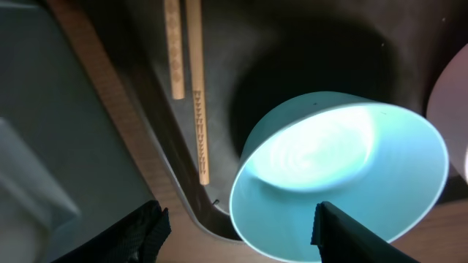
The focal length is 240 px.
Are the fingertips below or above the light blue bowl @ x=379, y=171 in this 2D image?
Below.
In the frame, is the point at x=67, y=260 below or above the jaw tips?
Below.
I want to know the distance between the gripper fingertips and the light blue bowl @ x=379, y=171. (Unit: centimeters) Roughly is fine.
13 centimetres.
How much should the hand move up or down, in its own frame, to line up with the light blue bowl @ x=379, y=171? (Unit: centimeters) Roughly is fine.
3 centimetres down.
